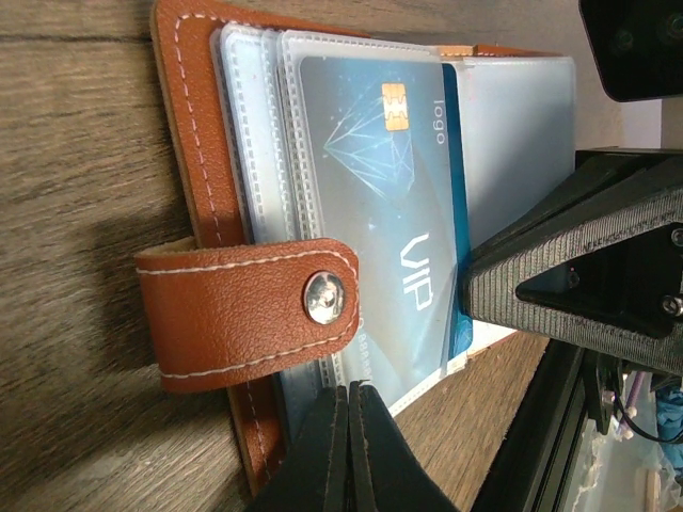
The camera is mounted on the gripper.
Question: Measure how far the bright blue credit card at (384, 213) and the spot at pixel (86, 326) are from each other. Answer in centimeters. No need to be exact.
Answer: It comes to 7 centimetres.

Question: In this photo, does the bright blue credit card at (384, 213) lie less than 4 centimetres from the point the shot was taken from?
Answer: No.

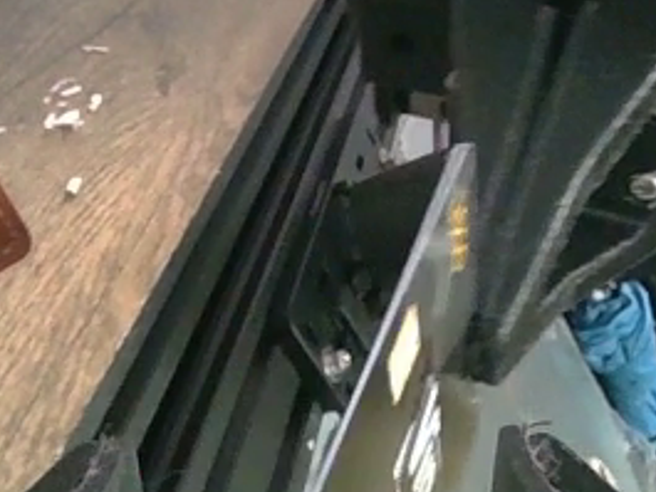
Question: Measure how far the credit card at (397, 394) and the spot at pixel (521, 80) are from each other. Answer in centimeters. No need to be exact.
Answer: It comes to 7 centimetres.

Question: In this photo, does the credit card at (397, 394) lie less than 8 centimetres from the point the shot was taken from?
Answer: No.

